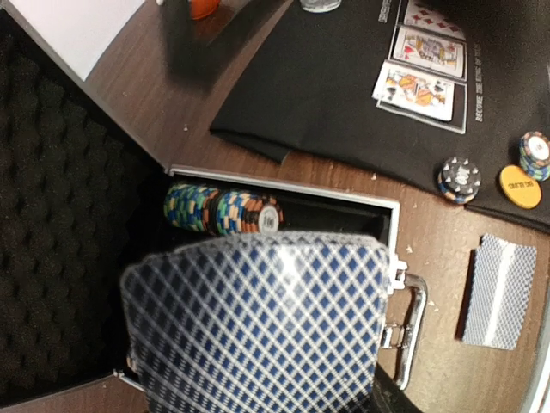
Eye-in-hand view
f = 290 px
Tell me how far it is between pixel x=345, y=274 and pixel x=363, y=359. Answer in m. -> 0.024 meters
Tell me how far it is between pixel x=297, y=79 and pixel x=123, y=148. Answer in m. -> 0.191 meters
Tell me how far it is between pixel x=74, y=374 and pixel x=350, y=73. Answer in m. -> 0.387 meters
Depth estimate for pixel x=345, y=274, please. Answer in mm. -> 62 millimeters
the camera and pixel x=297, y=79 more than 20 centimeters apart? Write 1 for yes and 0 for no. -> 1
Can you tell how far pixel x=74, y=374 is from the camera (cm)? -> 16.4 centimeters
